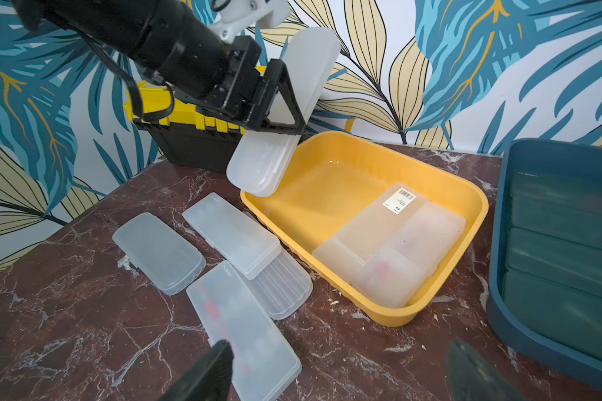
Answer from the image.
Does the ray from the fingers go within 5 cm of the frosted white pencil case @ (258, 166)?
No.
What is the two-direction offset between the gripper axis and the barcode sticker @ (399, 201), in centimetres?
Aligning the claw with the barcode sticker @ (399, 201) in the gripper's own frame takes 10.2 cm right and 9.2 cm down.
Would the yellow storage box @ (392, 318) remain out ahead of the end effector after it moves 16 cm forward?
No.
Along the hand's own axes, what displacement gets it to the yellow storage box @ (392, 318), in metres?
Shift 0.056 m right, 0.127 m down and 0.128 m forward.
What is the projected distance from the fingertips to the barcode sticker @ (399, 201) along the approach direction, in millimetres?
328 mm more.
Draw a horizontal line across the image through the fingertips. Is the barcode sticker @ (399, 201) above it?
Yes.
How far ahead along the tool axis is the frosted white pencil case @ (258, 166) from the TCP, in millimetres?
The frosted white pencil case @ (258, 166): 253 mm.
